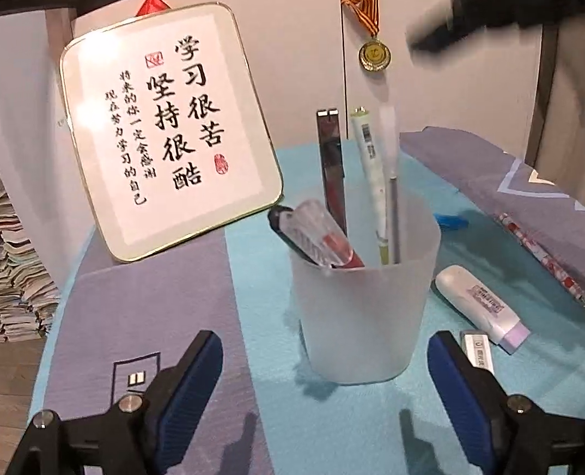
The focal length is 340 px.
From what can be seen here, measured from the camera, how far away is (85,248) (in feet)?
1.078

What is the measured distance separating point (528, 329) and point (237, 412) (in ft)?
0.652

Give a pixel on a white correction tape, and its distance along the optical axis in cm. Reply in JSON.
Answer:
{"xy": [483, 301], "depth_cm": 19.2}

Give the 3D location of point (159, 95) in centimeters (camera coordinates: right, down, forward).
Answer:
(-13.2, -13.8, 28.8)

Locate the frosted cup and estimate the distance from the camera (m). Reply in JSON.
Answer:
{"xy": [362, 296], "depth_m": 0.132}

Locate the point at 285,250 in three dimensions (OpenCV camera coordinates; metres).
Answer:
(-0.006, 0.011, 0.287)

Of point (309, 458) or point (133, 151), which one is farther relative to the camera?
point (133, 151)

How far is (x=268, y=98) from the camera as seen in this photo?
0.609 metres

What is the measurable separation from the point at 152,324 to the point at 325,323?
151mm

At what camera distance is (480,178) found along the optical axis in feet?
1.164

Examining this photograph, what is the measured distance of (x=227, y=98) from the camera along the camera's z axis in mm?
313

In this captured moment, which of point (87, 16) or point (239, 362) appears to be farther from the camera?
point (87, 16)

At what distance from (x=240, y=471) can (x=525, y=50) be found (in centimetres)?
94.8

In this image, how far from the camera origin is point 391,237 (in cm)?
17.3

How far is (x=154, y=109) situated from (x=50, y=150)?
41.8cm

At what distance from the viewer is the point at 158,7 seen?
0.430 m

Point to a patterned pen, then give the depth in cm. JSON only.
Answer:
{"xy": [543, 261], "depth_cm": 23.0}

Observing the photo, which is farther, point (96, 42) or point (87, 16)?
point (87, 16)

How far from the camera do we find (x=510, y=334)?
0.171 m

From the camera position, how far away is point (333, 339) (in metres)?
0.156

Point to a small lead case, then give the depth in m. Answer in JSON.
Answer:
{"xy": [477, 351], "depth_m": 0.170}
